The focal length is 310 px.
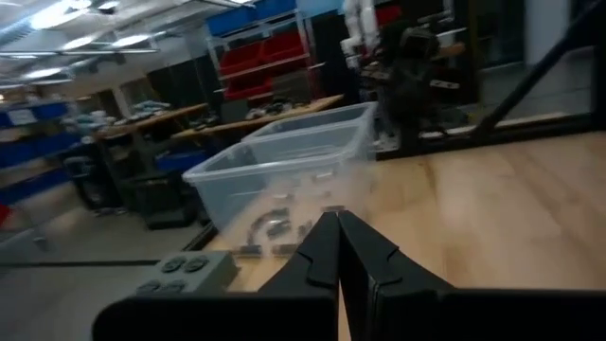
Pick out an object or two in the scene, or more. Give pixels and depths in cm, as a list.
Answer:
- power strip (180, 270): 41.0 cm
- inner bin (275, 175): 40.7 cm

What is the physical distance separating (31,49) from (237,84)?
3075 millimetres

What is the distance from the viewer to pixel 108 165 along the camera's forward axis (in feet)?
10.556

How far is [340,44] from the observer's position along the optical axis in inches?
134.42

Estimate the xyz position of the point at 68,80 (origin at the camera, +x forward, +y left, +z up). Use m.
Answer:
(4.404, 3.437, 1.342)

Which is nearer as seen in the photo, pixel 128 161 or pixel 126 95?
pixel 128 161

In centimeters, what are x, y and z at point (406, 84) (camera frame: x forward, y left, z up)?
(51.5, -17.2, 14.9)

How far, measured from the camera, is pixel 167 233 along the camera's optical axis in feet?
8.805

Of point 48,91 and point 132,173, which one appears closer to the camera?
point 132,173

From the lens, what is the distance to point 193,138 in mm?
3204

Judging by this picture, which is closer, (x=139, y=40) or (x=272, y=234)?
(x=272, y=234)

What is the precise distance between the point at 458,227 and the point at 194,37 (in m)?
4.576

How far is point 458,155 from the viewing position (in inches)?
25.98

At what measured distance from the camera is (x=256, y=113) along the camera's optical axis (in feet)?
9.202

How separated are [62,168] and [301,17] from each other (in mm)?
3180

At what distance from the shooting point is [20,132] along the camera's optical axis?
3.598m

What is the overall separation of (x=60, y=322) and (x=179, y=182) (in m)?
1.263

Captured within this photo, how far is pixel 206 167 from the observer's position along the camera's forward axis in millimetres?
473
